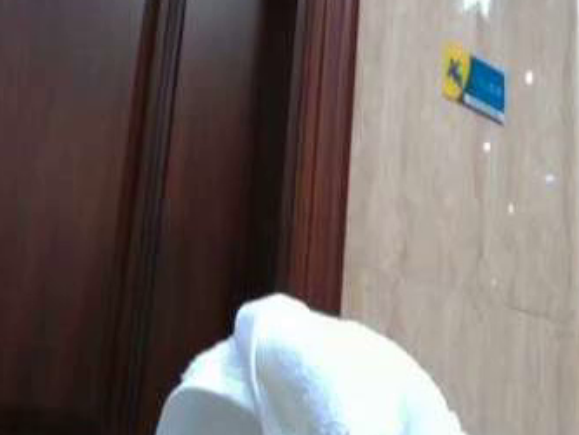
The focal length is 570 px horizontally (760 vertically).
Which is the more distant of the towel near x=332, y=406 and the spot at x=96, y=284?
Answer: the spot at x=96, y=284
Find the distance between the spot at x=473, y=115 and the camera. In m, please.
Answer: 0.838 metres
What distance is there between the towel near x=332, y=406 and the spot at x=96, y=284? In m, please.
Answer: 0.552 metres
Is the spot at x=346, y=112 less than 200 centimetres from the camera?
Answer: yep
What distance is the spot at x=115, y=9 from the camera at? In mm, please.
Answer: 766 millimetres
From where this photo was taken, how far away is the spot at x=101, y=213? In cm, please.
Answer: 71.5 centimetres
